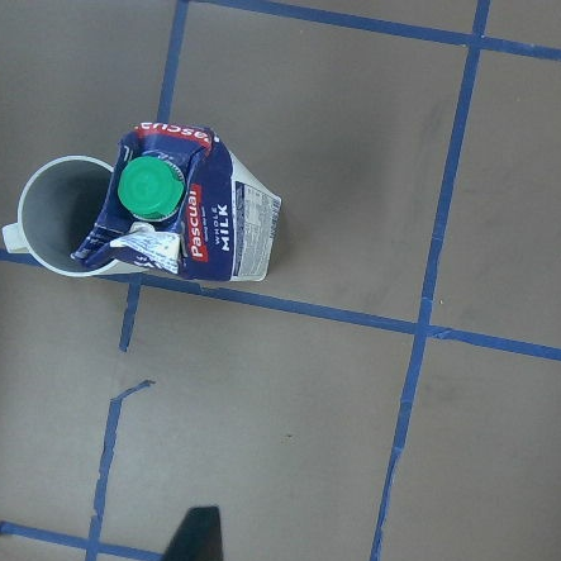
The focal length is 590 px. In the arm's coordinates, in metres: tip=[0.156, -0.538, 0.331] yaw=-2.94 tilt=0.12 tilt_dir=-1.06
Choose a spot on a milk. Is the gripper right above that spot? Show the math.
Milk: at (193, 215)
Spot straight below the gripper: (384, 374)
Offset right in the image ≈ -0.103 m
Offset up in the image ≈ 0.109 m
Image right, in the arm's axes = (cos(yaw), sin(yaw)) = (cos(-2.94), sin(-2.94)) = (-0.980, -0.200)
Image up, in the arm's axes = (-sin(yaw), cos(yaw)) = (0.200, -0.980)
Move = offset right × image right + offset up × image up = -0.103 × (-0.980, -0.200) + 0.109 × (0.200, -0.980) = (0.123, -0.086) m
Target = tip + move = (0.156, -0.538) + (0.123, -0.086) = (0.279, -0.624) m
Length of the move = √(0.123² + (-0.086)²) = 0.150 m
Lined up (within 0.02 m)? 0.150 ≥ 0.02, so no
